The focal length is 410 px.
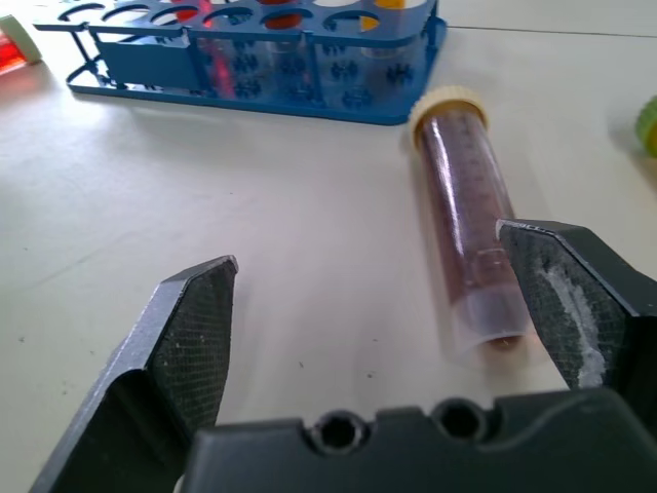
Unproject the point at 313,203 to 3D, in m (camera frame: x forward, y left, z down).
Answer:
(0.185, 0.004, -0.020)

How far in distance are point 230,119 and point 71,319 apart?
0.455ft

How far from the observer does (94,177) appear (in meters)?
0.205

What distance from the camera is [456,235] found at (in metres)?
0.143

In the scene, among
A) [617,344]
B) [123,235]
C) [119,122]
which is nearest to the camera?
[617,344]

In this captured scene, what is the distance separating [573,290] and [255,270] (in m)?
0.114

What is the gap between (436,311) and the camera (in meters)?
0.144

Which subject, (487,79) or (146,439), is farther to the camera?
(487,79)

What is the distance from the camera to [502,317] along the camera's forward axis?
0.120m

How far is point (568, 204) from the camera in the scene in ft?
0.569

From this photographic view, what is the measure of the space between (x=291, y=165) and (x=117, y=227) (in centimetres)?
8.6

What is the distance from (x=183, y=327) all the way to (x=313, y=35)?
0.610 ft

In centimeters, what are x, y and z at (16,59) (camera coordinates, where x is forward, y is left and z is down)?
(29.8, 22.8, -14.0)

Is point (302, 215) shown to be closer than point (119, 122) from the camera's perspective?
Yes

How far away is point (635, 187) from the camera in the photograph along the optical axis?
0.179 meters

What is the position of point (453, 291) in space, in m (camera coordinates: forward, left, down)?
(0.135, -0.043, 0.015)

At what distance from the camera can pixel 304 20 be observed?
0.228 metres

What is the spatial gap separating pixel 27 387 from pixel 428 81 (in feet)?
0.824

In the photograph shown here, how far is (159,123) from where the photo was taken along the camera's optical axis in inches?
9.28

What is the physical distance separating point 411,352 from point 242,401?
57 millimetres

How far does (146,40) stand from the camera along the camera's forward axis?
0.762ft

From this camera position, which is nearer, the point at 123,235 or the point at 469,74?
the point at 123,235

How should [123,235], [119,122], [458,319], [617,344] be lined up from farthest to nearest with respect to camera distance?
[119,122], [123,235], [458,319], [617,344]
